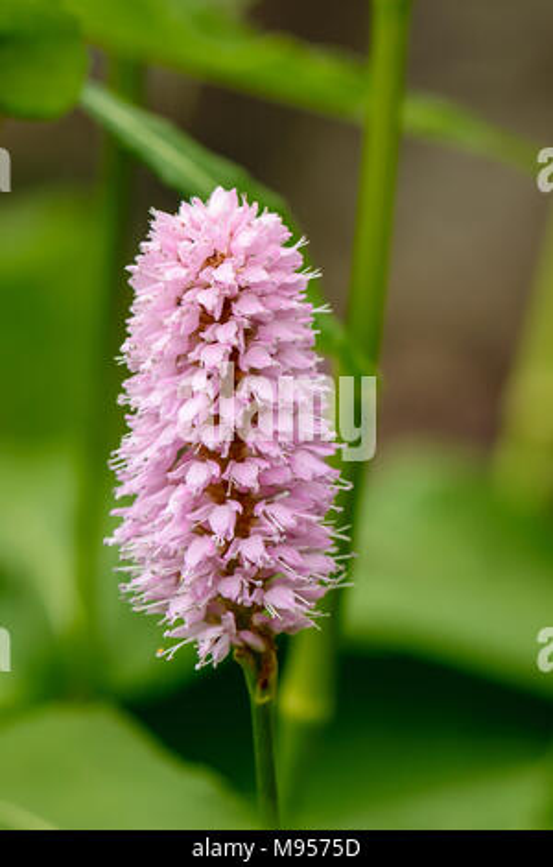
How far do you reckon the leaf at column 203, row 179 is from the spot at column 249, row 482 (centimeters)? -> 6.5 centimeters
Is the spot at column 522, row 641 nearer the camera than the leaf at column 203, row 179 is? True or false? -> false
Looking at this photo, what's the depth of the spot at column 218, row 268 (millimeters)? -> 218 millimeters
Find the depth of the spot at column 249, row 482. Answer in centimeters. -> 21.7 centimeters
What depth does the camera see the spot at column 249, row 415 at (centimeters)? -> 21.9 centimeters
